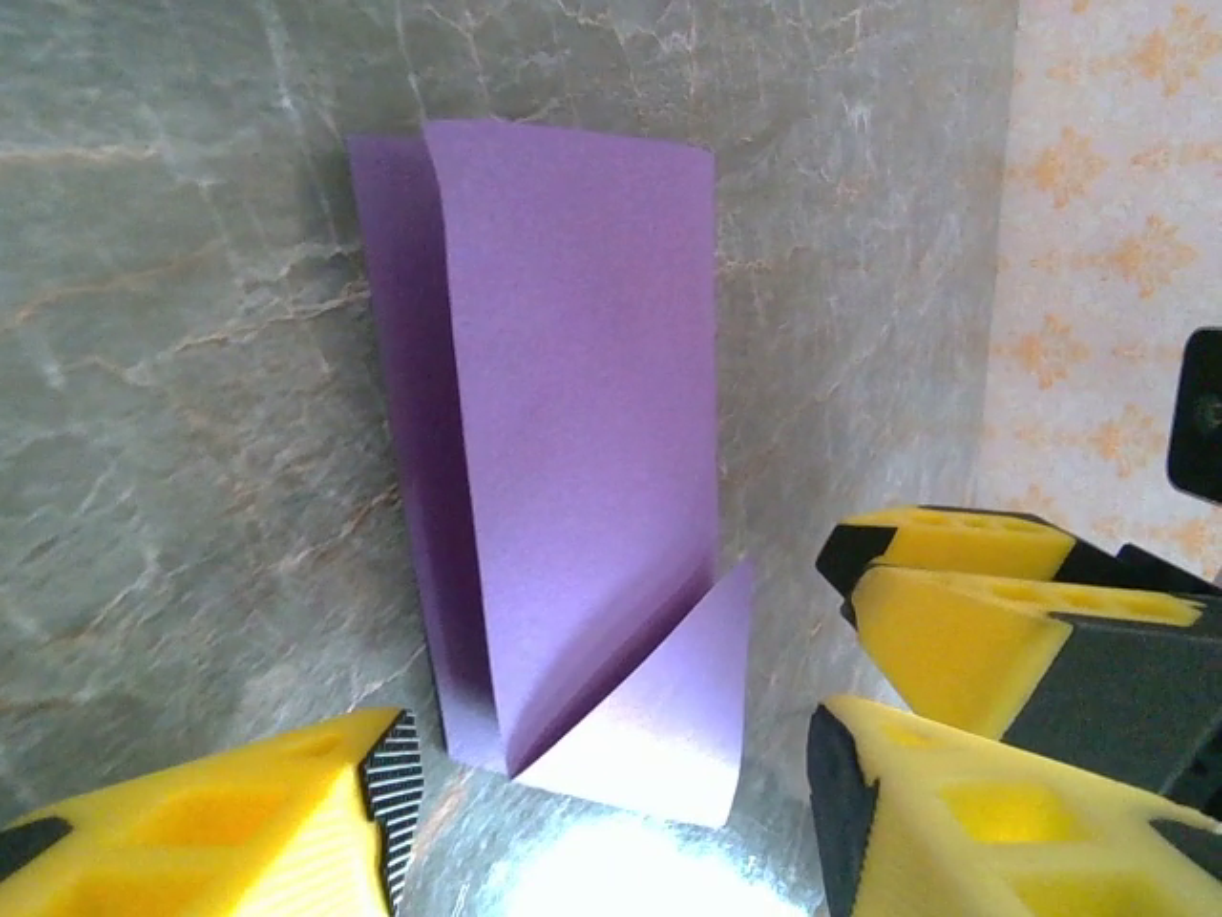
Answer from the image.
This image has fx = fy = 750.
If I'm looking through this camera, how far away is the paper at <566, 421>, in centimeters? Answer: 12.4
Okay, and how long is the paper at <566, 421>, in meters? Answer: 0.118
